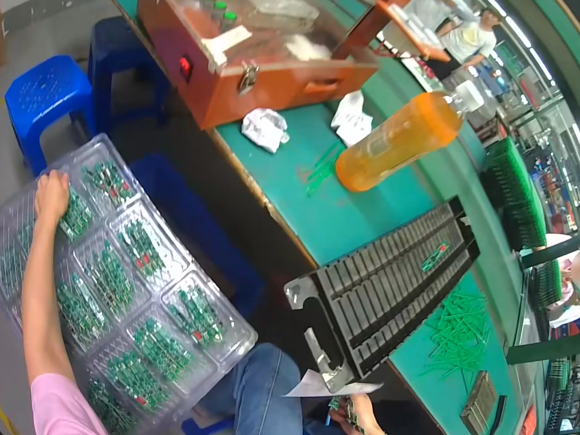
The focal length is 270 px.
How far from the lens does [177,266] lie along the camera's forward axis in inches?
18.66

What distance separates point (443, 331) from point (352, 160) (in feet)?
1.06

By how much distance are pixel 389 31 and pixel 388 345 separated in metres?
0.42

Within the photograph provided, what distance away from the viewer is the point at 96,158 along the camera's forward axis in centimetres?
45.2

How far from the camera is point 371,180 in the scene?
1.112ft

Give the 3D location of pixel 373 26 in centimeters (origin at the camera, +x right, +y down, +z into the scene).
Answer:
(12.5, -28.7, 31.2)

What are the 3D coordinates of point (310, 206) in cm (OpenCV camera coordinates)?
(2.6, -1.4, 33.8)

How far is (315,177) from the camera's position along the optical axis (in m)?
0.36

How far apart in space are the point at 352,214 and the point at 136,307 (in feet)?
1.33

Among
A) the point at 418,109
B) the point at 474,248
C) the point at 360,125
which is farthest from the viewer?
the point at 474,248

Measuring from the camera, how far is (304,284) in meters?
0.28

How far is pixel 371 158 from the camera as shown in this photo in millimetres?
319

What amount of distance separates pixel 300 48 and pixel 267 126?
0.497ft

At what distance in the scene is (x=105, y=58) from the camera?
0.60 meters

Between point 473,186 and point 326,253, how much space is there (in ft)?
2.03

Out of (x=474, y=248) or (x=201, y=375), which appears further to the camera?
(x=474, y=248)

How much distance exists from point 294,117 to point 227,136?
11.1cm

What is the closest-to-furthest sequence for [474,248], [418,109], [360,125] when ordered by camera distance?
[418,109], [360,125], [474,248]

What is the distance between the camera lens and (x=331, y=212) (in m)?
0.35

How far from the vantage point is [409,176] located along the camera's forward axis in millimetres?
468

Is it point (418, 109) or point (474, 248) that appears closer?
point (418, 109)

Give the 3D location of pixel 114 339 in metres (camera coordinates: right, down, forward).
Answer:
(-0.314, 0.215, 0.366)
